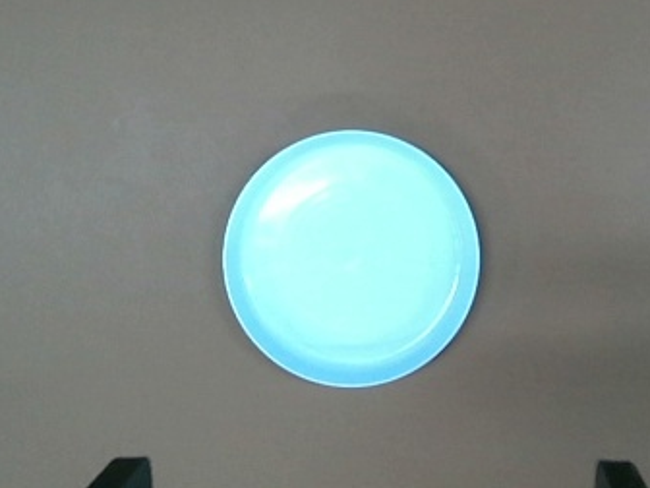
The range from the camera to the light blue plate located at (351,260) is 559 mm.
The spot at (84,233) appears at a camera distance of 586 mm.
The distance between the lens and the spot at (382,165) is 552 mm.
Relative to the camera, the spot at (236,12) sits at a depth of 568 mm.
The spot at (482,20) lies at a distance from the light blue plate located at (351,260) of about 205 mm.
